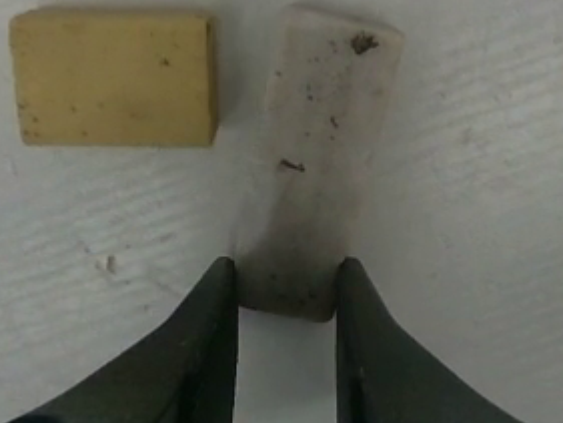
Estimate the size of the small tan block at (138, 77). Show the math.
Actual span ≈ 3.3 cm
Opposite edges: (15, 77), (213, 77)
Span in the image = 213 − 15 = 198 px
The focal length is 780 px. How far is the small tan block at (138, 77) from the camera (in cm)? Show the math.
Depth = focal length × actual span / span in the image = 780 × 3.3 / 198 = 13.0 cm
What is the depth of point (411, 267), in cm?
15.2
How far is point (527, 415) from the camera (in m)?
0.164
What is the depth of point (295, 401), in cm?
16.2
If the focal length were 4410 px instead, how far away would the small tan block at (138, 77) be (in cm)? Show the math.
Depth = focal length × actual span / span in the image = 4410 × 3.3 / 198 = 73.5 cm
